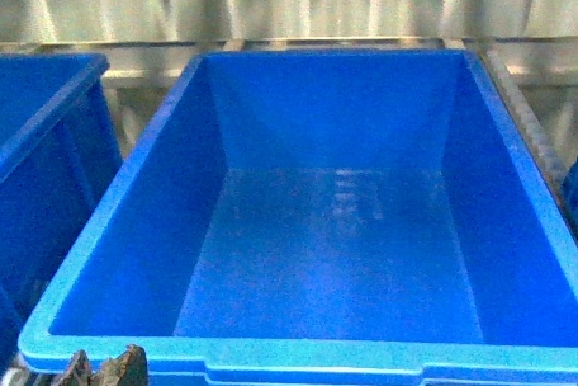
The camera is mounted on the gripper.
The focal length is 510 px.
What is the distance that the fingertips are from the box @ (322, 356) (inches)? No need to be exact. 7
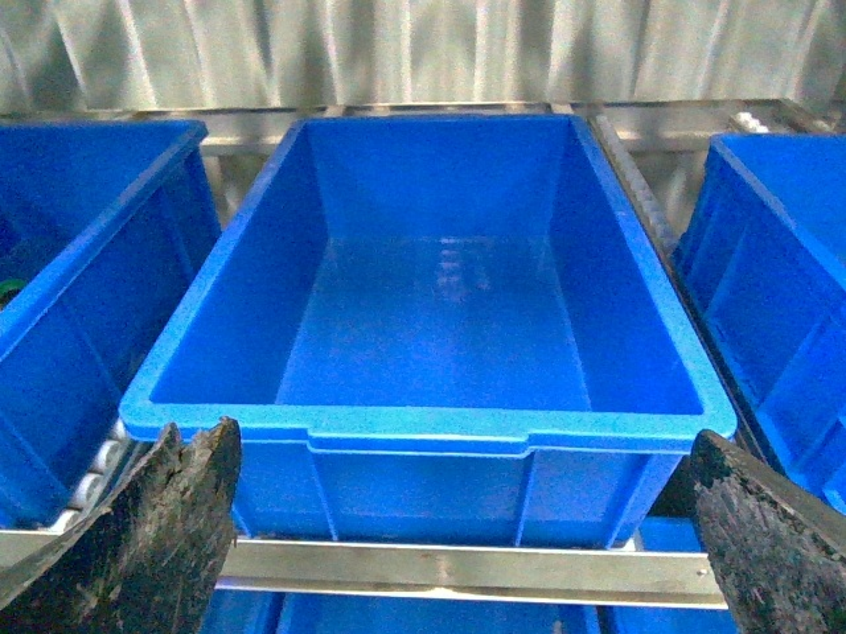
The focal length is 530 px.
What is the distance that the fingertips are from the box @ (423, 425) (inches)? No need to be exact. 7
